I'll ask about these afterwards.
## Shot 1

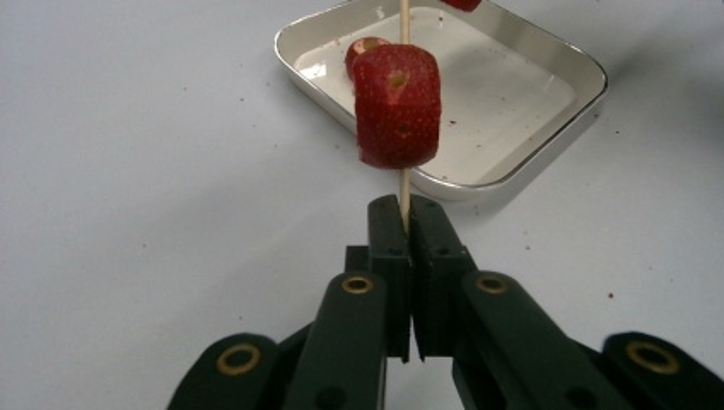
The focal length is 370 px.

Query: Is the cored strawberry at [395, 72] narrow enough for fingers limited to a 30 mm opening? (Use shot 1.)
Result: Yes.
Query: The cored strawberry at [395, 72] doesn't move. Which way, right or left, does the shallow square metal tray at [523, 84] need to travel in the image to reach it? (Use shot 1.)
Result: left
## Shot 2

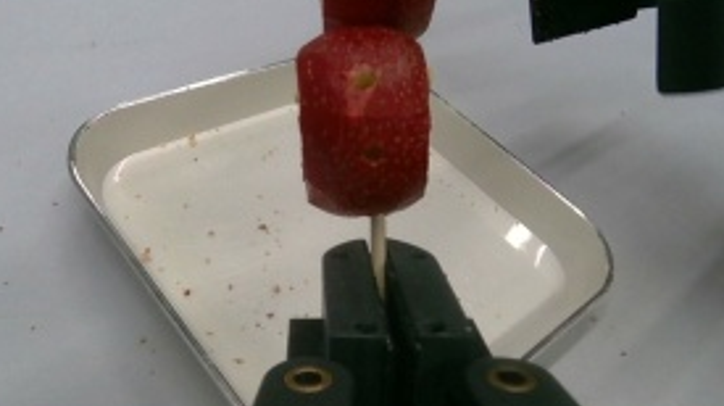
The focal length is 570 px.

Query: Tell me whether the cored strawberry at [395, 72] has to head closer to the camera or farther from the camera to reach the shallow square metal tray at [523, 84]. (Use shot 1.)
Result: farther
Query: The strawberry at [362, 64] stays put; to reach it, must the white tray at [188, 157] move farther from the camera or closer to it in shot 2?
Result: closer
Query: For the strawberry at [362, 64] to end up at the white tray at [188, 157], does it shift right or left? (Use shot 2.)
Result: left
